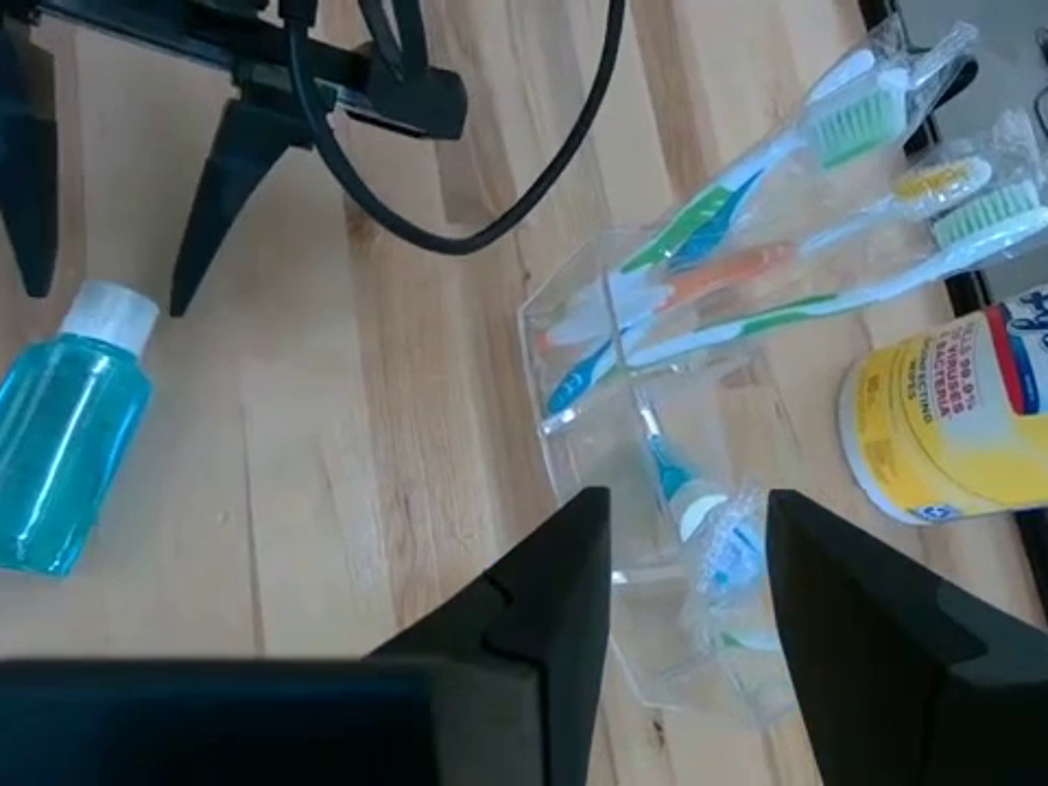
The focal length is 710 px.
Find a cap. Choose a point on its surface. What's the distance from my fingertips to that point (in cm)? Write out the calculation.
Where the fingertips would meet: pixel (690, 516), depth ≈ 10.9 cm
Cap: pixel (114, 313), depth ≈ 22.4 cm
Forward = object depth - fingertip depth = 22.4 - 10.9 = 11.5 cm
Right of the fingertips ≈ -17.2 cm
Down from the fingertips ≈ -4.5 cm
Distance = sqrt(forward^2 + right^2 + down^2) = sqrt(11.5^2 + (-17.2)^2 + (-4.5)^2) = 21.2 cm
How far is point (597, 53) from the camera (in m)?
0.393
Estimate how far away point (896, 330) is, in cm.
46.0
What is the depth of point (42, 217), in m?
0.203
